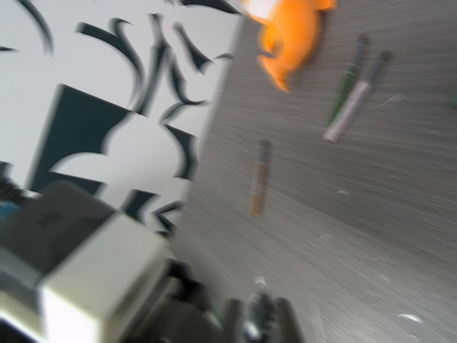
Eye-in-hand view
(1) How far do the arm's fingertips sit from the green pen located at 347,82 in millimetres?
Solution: Roughly 323 millimeters.
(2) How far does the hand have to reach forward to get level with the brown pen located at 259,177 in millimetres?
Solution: Roughly 320 millimeters.
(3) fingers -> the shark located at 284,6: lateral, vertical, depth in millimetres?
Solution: 47 millimeters to the right, 107 millimeters up and 401 millimeters forward.
